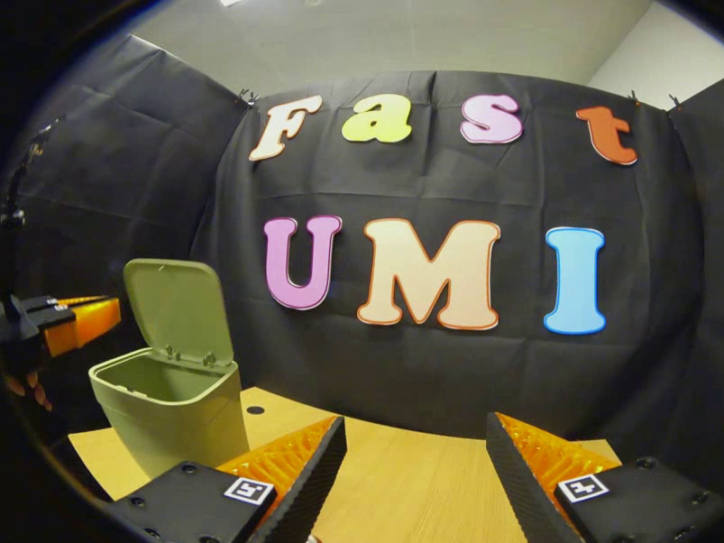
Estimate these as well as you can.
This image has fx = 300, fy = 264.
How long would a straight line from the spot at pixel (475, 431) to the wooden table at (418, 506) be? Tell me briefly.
Just about 324mm.

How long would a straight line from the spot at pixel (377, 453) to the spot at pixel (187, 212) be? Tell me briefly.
Just about 1165mm.

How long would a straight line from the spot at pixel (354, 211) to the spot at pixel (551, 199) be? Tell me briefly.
Just about 531mm.

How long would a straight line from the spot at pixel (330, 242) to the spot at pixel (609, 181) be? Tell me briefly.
Just about 809mm.

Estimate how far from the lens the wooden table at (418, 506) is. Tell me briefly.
354mm, roughly.

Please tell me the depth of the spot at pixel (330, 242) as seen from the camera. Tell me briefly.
It's about 845mm away.

